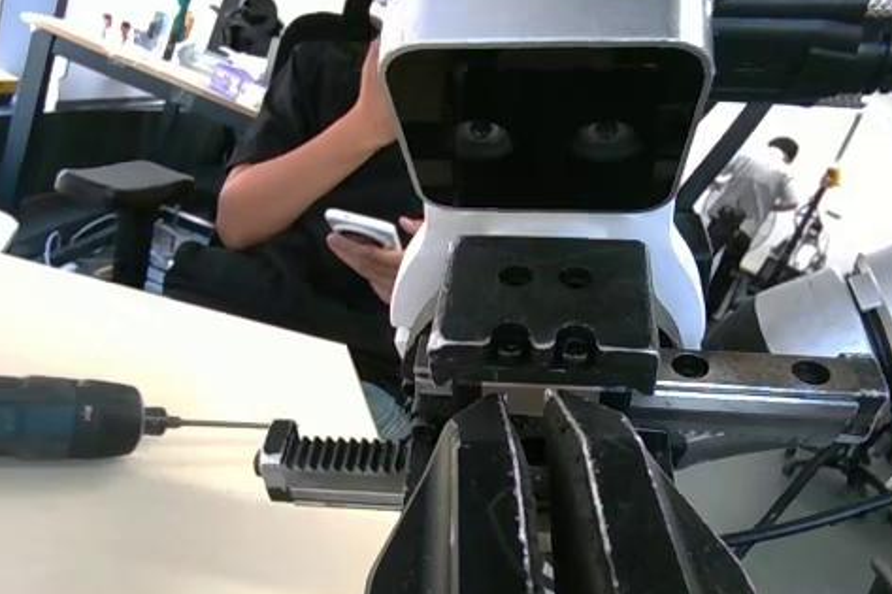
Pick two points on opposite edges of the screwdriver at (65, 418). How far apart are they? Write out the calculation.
Actual span ≈ 3.7 cm
Edges: (65, 458), (67, 379)
Span in the image = √((67 - 65)² + (458 - 379)²) = 79 px
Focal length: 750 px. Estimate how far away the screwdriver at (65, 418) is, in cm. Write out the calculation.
Distance = focal length × actual span / span in the image = 750 × 3.7 / 79 = 35.1 cm
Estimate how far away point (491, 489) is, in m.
0.07
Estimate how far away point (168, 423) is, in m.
0.40
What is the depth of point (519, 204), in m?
0.12
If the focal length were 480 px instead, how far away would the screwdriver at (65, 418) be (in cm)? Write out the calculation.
Distance = focal length × actual span / span in the image = 480 × 3.7 / 79 = 22.5 cm
